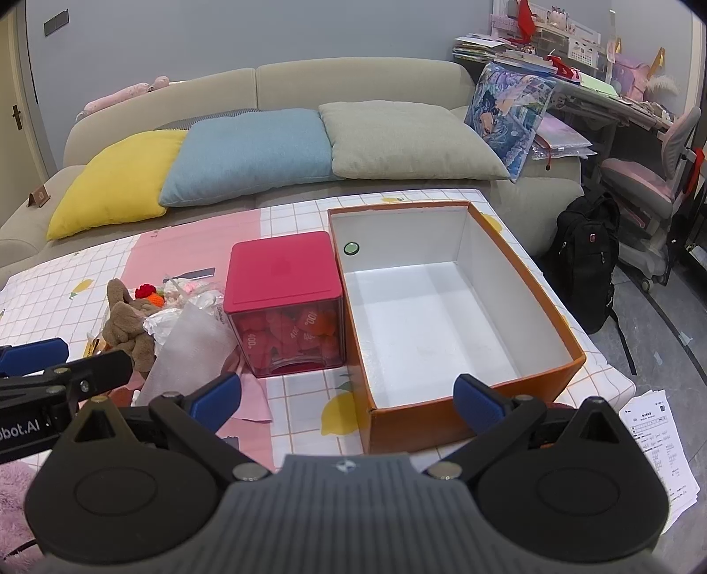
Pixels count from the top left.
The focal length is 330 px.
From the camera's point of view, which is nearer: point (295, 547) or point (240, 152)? point (295, 547)
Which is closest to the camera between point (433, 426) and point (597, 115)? point (433, 426)
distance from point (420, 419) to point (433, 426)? around 2.9 cm
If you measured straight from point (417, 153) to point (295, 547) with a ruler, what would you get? around 77.1 cm
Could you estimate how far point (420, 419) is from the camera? around 24.8 cm
